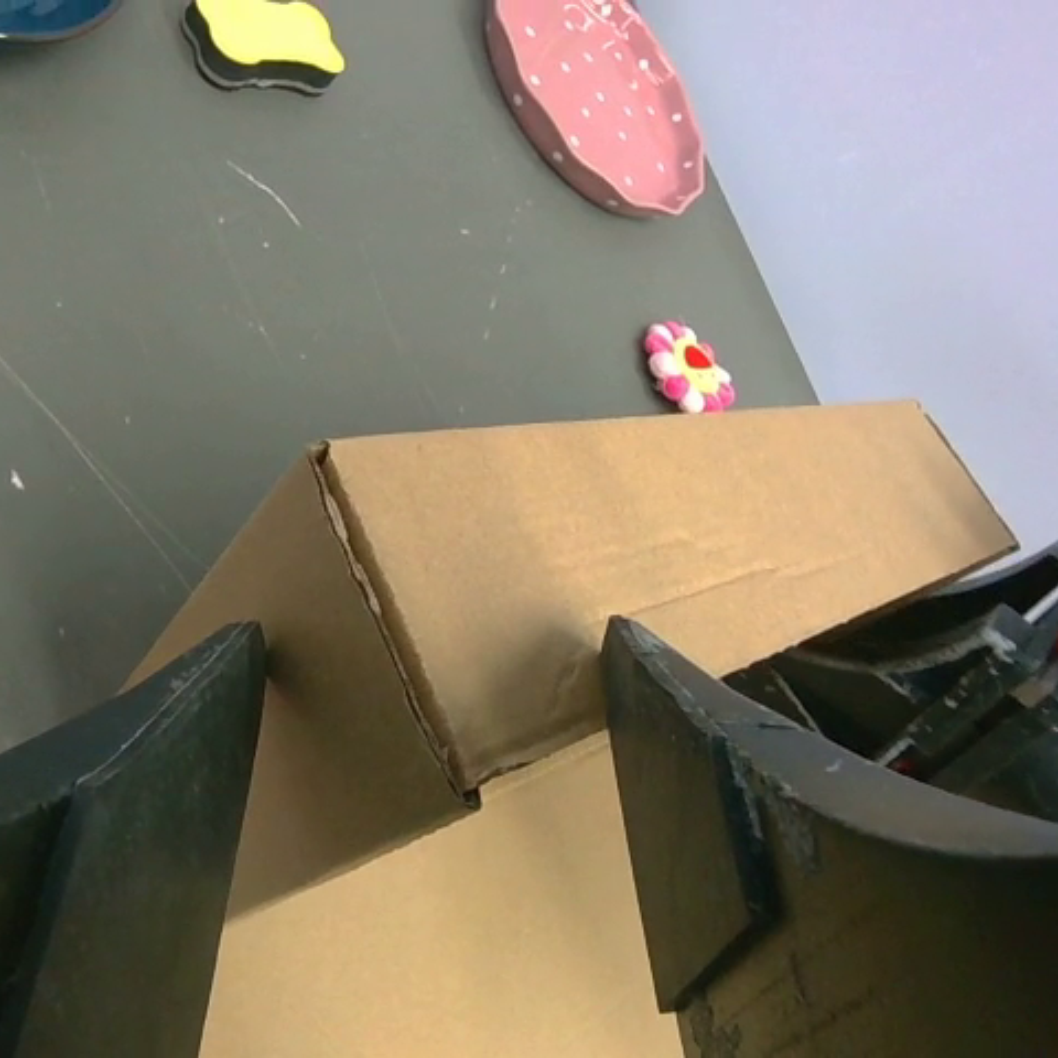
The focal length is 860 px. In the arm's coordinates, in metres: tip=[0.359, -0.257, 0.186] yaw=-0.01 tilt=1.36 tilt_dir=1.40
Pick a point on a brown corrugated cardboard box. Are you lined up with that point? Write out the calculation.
Brown corrugated cardboard box: pixel (435, 578)
Where the gripper would land if lowered straight down: (429, 641)
Offset right in the picture ~ -0.008 m
Offset up in the picture ~ 0.005 m
Picture right, in the arm's axes = (cos(yaw), sin(yaw)) = (cos(-0.01), sin(-0.01)) = (1.000, -0.010)
Picture up, in the arm's axes = (-sin(yaw), cos(yaw)) = (0.010, 1.000)
Move = offset right * picture right + offset up * picture up = -0.008 * (1.000, -0.010) + 0.005 * (0.010, 1.000) = (-0.008, 0.005) m
Target = tip + move = (0.359, -0.257) + (-0.008, 0.005) = (0.351, -0.252) m
Distance to move = sqrt((-0.008)**2 + 0.005**2) = 0.009 m
Lined up (within 0.02 m)? 0.009 < 0.02, so yes
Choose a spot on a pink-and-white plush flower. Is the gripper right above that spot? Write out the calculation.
Pink-and-white plush flower: pixel (684, 364)
Where the gripper would land if lowered straight down: (429, 641)
Offset right in the picture ~ 0.294 m
Offset up in the picture ~ 0.268 m
Picture right, in the arm's axes = (cos(yaw), sin(yaw)) = (cos(-0.01), sin(-0.01)) = (1.000, -0.010)
Picture up, in the arm's axes = (-sin(yaw), cos(yaw)) = (0.010, 1.000)
Move = offset right * picture right + offset up * picture up = 0.294 * (1.000, -0.010) + 0.268 * (0.010, 1.000) = (0.297, 0.265) m
Target = tip + move = (0.359, -0.257) + (0.297, 0.265) = (0.656, 0.008) m
Distance to move = sqrt(0.297**2 + 0.265**2) = 0.398 m
Lined up (within 0.02 m)? 0.398 >= 0.02, so no
